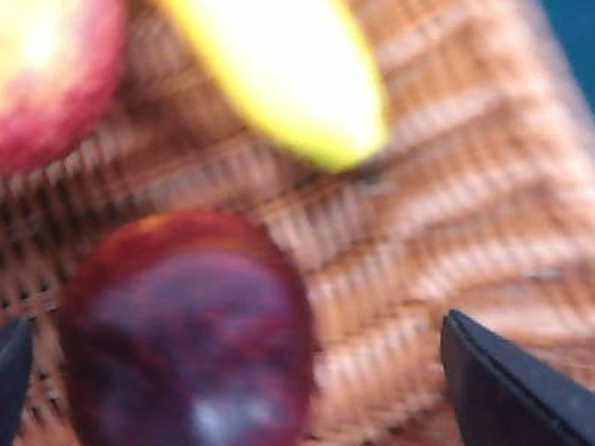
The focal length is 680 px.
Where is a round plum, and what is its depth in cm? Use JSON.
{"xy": [187, 352], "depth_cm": 12.8}
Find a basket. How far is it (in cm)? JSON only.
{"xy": [467, 187], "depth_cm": 17.2}
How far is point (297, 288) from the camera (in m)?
0.14
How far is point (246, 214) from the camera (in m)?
0.19
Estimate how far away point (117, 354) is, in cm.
13.2
